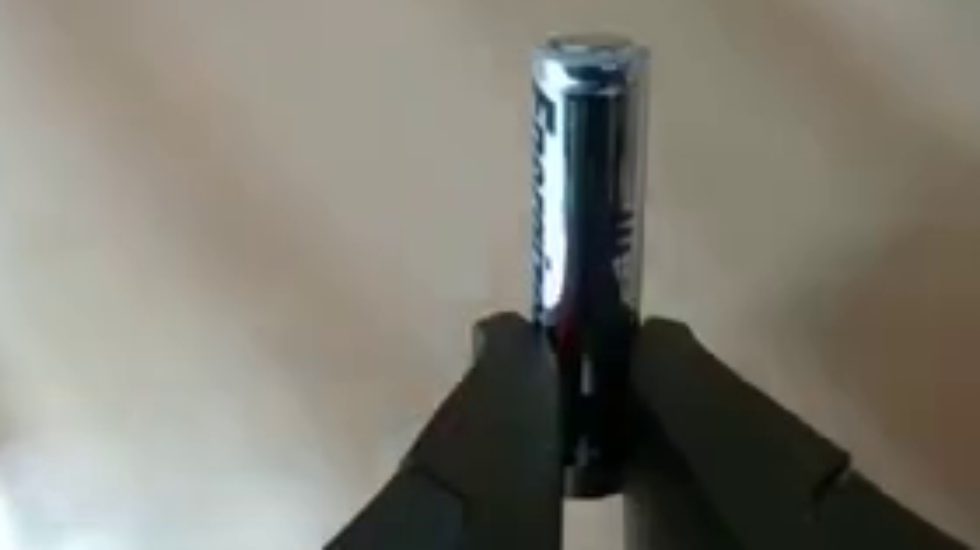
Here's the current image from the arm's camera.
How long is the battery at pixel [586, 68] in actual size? 3.9 cm
